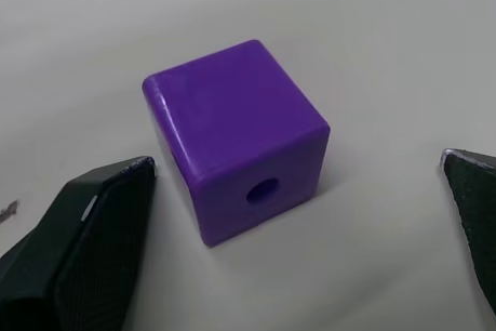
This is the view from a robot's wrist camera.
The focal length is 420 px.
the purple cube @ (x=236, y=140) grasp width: 3.0cm
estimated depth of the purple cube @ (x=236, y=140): 8.3cm
